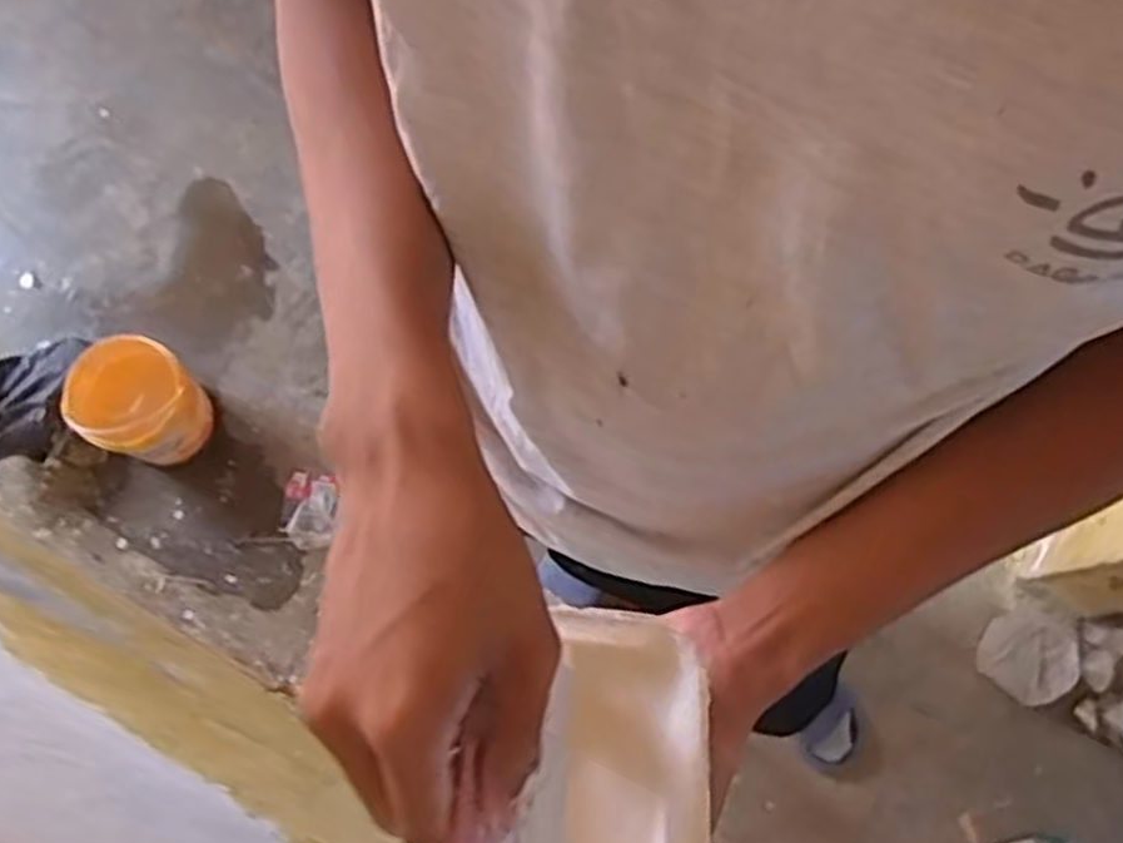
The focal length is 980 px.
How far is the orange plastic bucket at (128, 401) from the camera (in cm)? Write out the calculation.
Endpoints: (59, 406), (214, 407)
Physical span ≈ 22.0 cm
Span in pixels = √((214 - 59)² + (407 - 406)²) = 155 px
Distance = focal length × physical span / span in pixels = 980 × 22.0 / 155 = 139.1 cm
